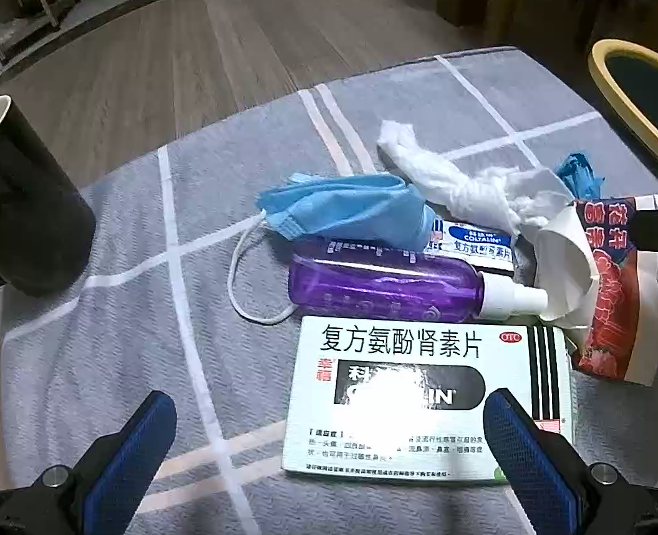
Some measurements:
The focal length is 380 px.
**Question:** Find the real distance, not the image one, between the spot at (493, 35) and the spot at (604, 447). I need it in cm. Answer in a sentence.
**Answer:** From the spot at (493, 35) to the spot at (604, 447) it is 77.9 cm.

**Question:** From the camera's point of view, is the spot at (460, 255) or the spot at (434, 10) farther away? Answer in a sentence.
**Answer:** Between the spot at (434, 10) and the spot at (460, 255), the one lying at greater depth is the spot at (434, 10).

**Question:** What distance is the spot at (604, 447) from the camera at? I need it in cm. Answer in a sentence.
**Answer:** In camera coordinates, the spot at (604, 447) has a depth of 14.2 cm.

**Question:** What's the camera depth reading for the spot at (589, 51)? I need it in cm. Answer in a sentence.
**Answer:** The camera is separated from the spot at (589, 51) by 74.2 cm.

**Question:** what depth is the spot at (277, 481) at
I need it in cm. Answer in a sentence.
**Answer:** The spot at (277, 481) appears at a camera distance of 15.2 cm.

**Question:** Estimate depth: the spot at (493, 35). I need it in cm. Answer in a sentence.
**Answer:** The spot at (493, 35) has a depth from the camera of 63.3 cm.

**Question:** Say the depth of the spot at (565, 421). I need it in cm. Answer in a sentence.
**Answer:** In this image, the depth of the spot at (565, 421) is roughly 13.8 cm.

